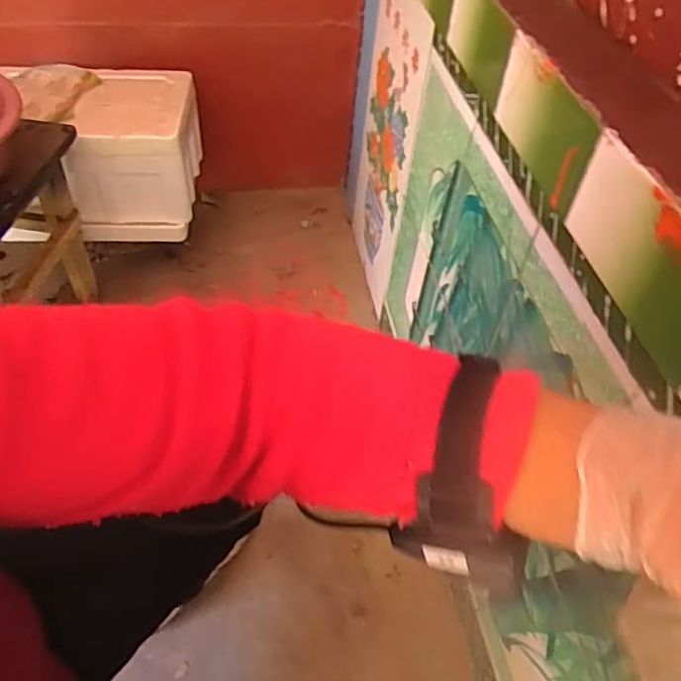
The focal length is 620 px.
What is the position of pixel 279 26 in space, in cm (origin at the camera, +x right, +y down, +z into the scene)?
(-12.1, -62.4, 122.6)

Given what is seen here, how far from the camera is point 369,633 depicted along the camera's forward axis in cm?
86.9

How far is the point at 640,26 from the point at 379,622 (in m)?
0.782

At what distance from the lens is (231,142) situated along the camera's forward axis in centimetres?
139.2

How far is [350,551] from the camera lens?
950mm

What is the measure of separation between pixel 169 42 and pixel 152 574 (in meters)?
1.041

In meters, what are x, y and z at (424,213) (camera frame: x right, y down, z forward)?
(0.123, -0.188, 0.911)

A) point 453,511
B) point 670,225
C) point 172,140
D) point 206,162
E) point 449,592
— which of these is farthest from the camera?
point 206,162

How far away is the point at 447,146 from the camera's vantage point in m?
0.798

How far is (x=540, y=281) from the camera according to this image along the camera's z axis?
0.595m

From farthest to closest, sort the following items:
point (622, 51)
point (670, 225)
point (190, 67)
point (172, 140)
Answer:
point (190, 67), point (172, 140), point (622, 51), point (670, 225)

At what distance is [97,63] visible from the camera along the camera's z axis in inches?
46.36

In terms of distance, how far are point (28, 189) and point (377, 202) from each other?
1.995ft

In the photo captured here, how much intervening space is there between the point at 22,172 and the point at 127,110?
281mm

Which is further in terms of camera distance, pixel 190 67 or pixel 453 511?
pixel 190 67

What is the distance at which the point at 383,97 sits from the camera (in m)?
1.092

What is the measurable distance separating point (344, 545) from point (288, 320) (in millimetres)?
713

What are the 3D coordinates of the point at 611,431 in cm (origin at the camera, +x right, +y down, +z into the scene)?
(11.9, 4.0, 27.2)

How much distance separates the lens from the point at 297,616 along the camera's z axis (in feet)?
2.888

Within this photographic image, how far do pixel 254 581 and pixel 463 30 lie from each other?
76.7 centimetres

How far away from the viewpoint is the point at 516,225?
64.1cm

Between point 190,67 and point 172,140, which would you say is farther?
point 190,67

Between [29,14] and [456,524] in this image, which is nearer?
[456,524]
